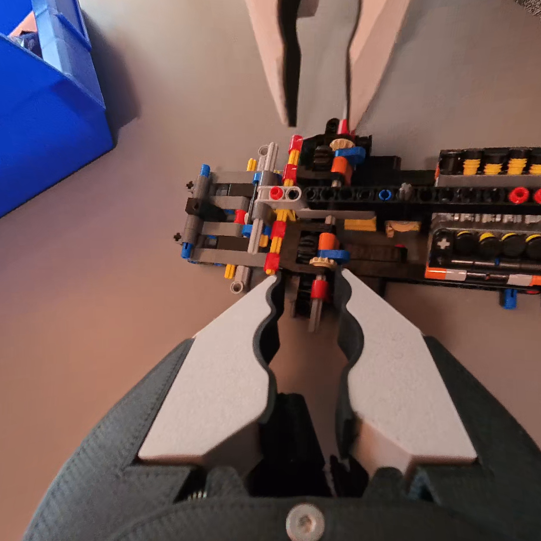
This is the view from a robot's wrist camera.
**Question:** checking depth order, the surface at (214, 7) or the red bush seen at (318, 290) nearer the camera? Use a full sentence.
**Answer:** From the camera's viewpoint, the closer of the surface at (214, 7) and the red bush seen at (318, 290) is the red bush seen at (318, 290).

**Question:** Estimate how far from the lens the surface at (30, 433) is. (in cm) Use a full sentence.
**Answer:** Along the camera's viewing axis, the surface at (30, 433) is 19.6 cm out.

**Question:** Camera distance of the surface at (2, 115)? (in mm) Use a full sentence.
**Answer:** From the viewpoint of this photo, the surface at (2, 115) is 210 mm away.

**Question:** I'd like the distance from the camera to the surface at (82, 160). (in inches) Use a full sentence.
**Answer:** In this image, the depth of the surface at (82, 160) is roughly 9.9 in.

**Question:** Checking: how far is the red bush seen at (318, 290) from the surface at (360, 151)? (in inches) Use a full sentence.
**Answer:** As the crow flies, the red bush seen at (318, 290) to the surface at (360, 151) is 2.7 in.

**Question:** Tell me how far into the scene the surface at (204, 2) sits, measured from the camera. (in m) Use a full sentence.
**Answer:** From where the picture was taken, the surface at (204, 2) is about 0.274 m away.

